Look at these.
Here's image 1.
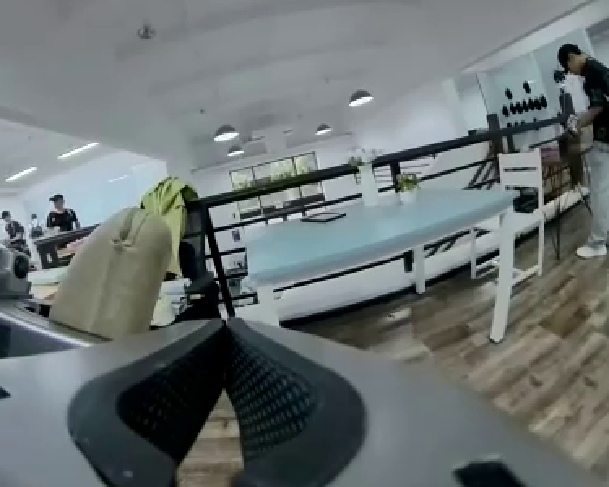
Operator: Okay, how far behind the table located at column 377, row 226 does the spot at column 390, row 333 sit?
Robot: 0.53 m
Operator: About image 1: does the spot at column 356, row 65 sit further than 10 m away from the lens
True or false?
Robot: False
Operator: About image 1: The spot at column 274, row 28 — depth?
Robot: 3.18 m
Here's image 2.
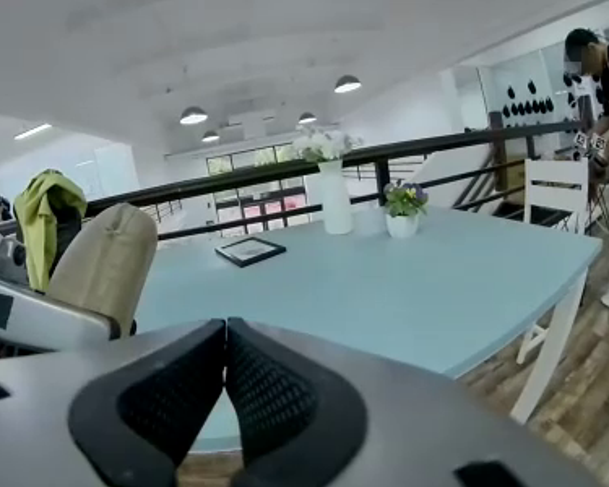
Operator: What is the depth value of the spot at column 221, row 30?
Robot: 2.92 m
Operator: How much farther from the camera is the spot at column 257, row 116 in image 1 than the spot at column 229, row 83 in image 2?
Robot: 1.38 m
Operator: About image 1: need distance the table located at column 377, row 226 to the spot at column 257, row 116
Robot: 5.99 m
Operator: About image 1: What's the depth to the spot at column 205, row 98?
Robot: 4.45 m
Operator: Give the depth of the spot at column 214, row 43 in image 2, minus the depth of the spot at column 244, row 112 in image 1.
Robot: -2.32 m
